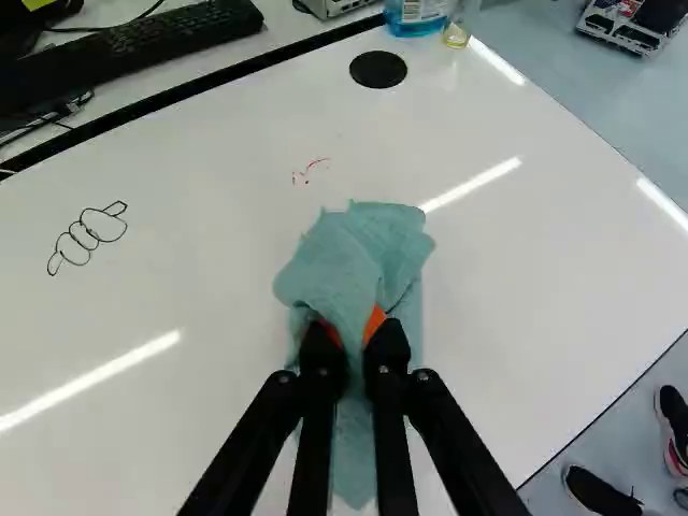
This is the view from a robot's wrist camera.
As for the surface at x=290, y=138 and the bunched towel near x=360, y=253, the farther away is the surface at x=290, y=138.
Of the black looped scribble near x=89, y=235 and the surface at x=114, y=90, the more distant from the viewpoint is the surface at x=114, y=90.
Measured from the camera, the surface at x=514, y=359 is 9.7 inches away.
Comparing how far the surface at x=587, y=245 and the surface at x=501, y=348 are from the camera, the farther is the surface at x=587, y=245.
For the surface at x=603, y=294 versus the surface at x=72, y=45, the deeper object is the surface at x=72, y=45.
